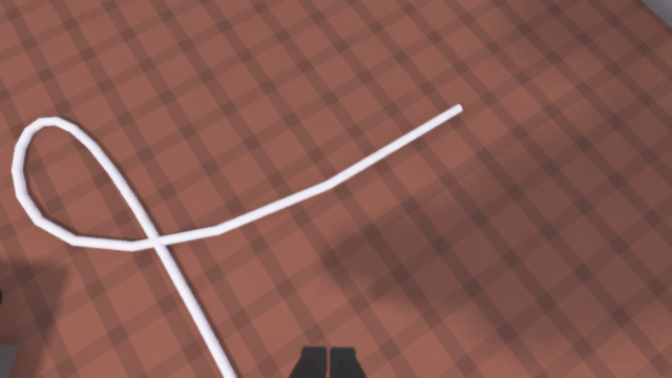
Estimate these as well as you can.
Between the spot at pixel 537,374 and the spot at pixel 573,4, the nearer to the camera turns out to be the spot at pixel 537,374.
The spot at pixel 189,151 is at a depth of 22 centimetres.
Looking through the camera, the spot at pixel 489,127 is about 23 centimetres away.
